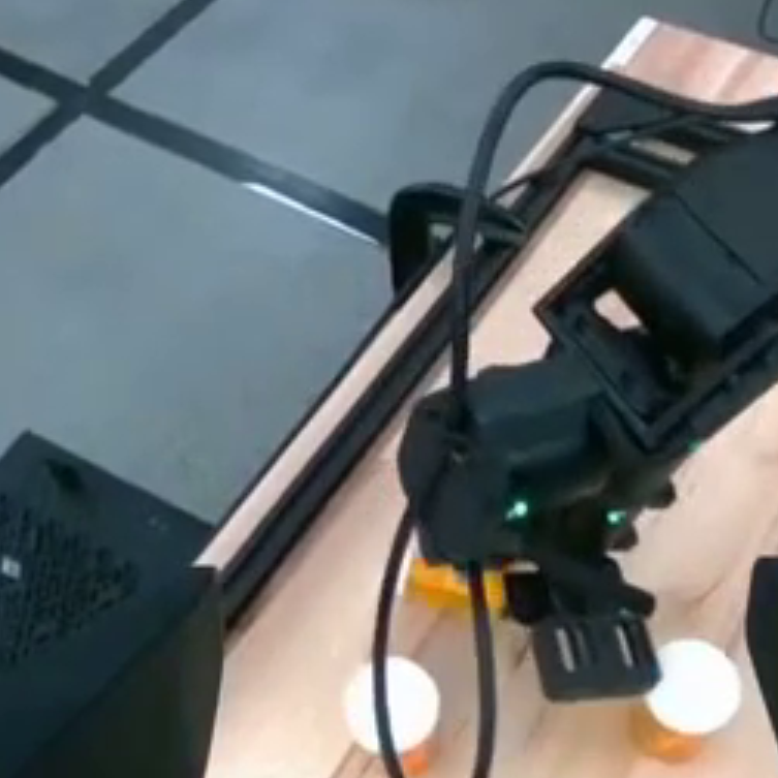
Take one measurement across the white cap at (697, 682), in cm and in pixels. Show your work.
Real span ≈ 4.4 cm
Edges: (685, 734), (707, 644)
Span in pixels = √((707 - 685)² + (734 - 644)²) = 93 px
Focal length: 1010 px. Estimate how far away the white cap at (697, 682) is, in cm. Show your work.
Distance = focal length · real span / span in pixels = 1010 · 4.4 / 93 = 47.8 cm
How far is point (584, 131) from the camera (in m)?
0.763
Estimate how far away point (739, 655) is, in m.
0.547
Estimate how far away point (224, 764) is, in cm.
53.2
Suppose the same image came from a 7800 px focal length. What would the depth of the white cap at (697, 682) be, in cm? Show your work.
Distance = focal length · real span / span in pixels = 7800 · 4.4 / 93 = 369.0 cm
